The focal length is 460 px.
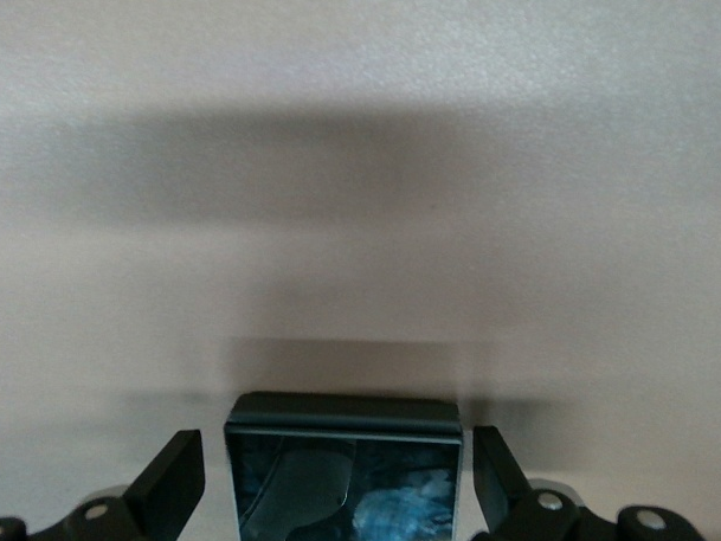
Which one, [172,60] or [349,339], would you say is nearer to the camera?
[172,60]

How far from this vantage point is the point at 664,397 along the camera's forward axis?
0.138 meters

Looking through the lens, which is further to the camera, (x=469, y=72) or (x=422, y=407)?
(x=422, y=407)

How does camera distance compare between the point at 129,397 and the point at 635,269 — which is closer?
the point at 635,269

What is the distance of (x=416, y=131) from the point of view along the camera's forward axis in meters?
0.120

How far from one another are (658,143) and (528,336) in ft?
0.204

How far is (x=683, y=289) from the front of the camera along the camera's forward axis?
12.7cm

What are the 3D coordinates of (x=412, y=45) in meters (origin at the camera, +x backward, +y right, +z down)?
(-0.114, 0.013, -0.056)

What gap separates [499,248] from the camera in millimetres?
128

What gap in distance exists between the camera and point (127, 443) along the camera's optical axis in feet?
0.523

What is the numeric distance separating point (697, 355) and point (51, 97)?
0.650ft

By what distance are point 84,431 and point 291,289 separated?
93mm

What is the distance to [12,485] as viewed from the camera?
6.67 inches

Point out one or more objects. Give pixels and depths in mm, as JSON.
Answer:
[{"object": "black glossy phone", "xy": [342, 481], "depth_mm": 139}]

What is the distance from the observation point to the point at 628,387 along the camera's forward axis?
0.138 meters

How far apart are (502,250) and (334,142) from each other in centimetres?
5.5

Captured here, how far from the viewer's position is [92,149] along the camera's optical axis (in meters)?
0.129

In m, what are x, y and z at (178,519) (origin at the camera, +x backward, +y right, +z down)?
(-0.130, -0.052, 0.071)
